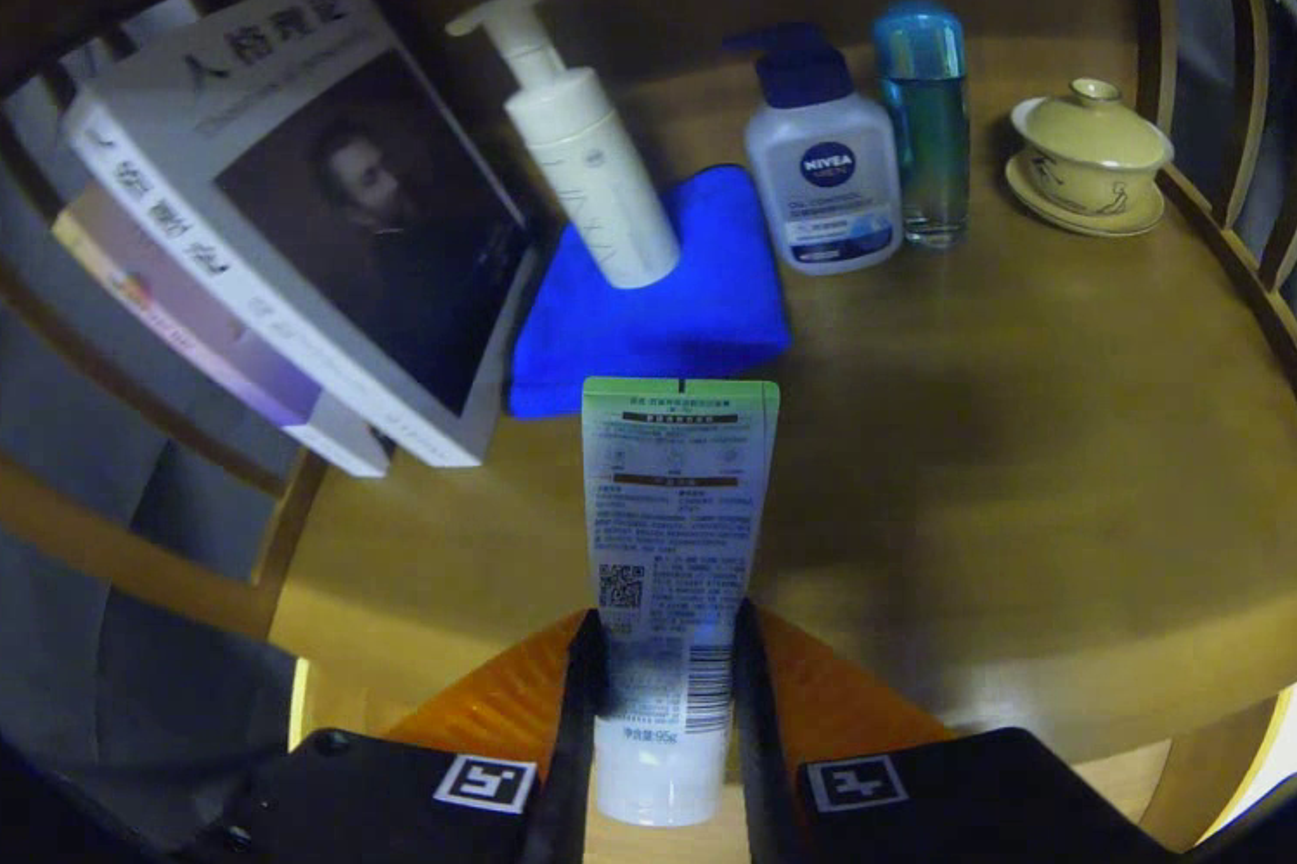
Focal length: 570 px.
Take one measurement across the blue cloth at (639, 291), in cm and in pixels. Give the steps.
Real size: about 12.4 cm
Edge pixels: (527, 320), (773, 258)
Size in pixels = sqrt((773 - 527)^2 + (320 - 258)^2) = 254 px
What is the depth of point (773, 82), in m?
0.182
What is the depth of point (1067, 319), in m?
0.207
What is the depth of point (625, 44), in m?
0.251
